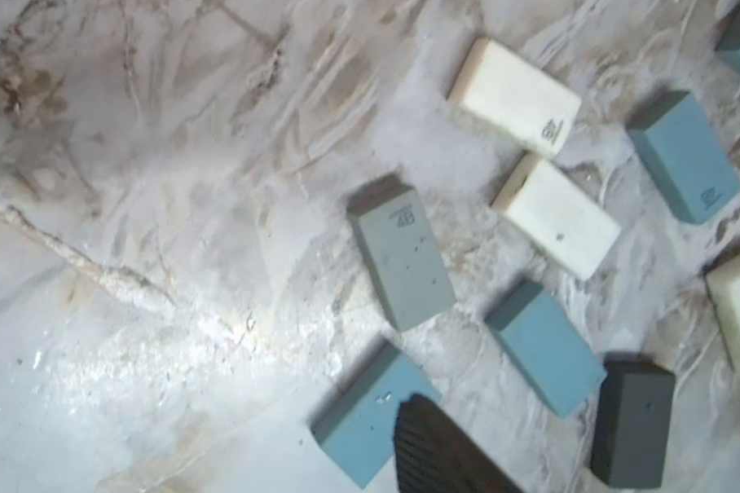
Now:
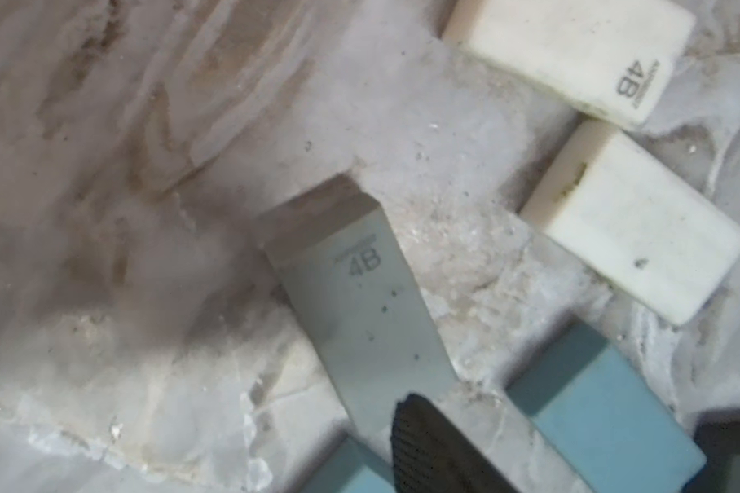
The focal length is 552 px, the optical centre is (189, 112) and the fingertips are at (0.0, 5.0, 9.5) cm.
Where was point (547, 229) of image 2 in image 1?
[506, 212]
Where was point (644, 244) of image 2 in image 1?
[561, 224]
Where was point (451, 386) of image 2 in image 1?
[452, 315]
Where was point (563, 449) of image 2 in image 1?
[521, 363]
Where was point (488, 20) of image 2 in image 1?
[472, 92]
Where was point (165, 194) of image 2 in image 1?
[293, 174]
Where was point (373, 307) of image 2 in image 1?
[409, 248]
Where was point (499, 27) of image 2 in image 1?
[479, 96]
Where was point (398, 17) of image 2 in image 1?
[424, 86]
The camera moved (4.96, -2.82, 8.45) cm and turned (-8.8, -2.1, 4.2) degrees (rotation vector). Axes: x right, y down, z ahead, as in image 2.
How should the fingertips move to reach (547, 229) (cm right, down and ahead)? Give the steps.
Match in image 1: (506, 212)
Lens distortion: small
Without the rotation = (506, 212) rotated by (8.8, 2.1, -4.2) degrees = (533, 103)
Shift in y = 103 - 229 = -126 px
Pixels from centre = 103 - 112 = -9 px
Depth = (focal length * move down - pixels from centre * move ahead) / shift = (552 * (-2.82) - (-9) * 8.45) / (-126) = (-1556.64 - (-76.05)) / (-126) = -1480.59 / (-126) = 11.8 cm
Right of the camera: about 7.7 cm
Down from the camera: about 2.3 cm
Offset = (right, down, depth) - fingertips = (7.7, 2.3, 11.8) - (0.0, 5.0, 9.5) = (7.7, -2.7, 2.3) cm
Between the fingers? no
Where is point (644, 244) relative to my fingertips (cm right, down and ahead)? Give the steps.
Match in image 1: (561, 224)
Lens distortion: small
Without the rotation = (561, 224) rotated by (8.8, 2.1, -4.2) degrees = (589, 111)
Shift in y = 111 - 244 = -133 px
Pixels from centre = 111 - 112 = -1 px
Depth = (focal length * move down - pixels from centre * move ahead) / shift = (552 * (-2.82) - (-1) * 8.45) / (-133) = (-1556.64 - (-8.45)) / (-133) = -1548.19 / (-133) = 11.6 cm
Right of the camera: about 9.6 cm
Down from the camera: about 2.6 cm
Offset = (right, down, depth) - fingertips = (9.6, 2.6, 11.6) - (0.0, 5.0, 9.5) = (9.6, -2.4, 2.1) cm
Between the fingers? no
